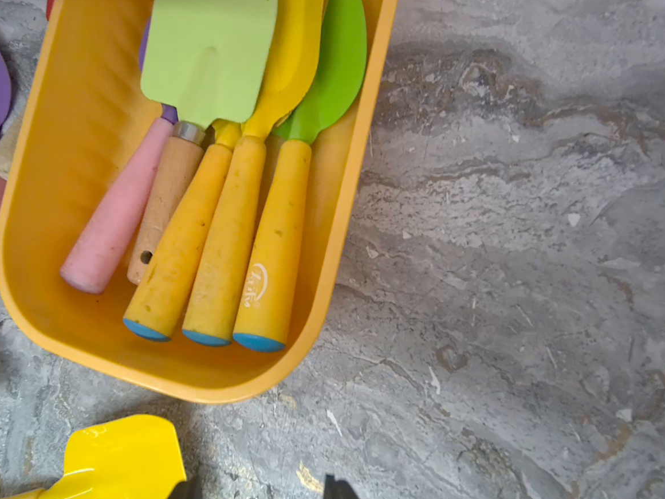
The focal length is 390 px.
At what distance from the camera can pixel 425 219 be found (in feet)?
0.718

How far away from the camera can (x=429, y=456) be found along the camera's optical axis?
0.652 ft

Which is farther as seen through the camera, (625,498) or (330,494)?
(625,498)

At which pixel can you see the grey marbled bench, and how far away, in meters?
(571,241), 0.213 meters

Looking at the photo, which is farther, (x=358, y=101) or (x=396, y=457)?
(x=358, y=101)

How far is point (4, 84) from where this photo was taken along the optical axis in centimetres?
24.7

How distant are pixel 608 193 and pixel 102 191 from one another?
0.267 metres

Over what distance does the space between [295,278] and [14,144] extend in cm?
17.8

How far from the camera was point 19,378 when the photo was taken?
0.716 feet

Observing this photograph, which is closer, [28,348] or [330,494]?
[330,494]

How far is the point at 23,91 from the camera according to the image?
0.825 ft

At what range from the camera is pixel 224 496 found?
0.655 feet

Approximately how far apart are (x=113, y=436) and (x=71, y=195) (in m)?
0.127

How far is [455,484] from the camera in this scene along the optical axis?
0.643 feet

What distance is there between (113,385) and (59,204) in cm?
10.6

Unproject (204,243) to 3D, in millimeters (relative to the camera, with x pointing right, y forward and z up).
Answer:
(-66, 189, 3)

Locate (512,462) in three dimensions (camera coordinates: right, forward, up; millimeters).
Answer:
(85, 197, -97)

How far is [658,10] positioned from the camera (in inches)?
9.02
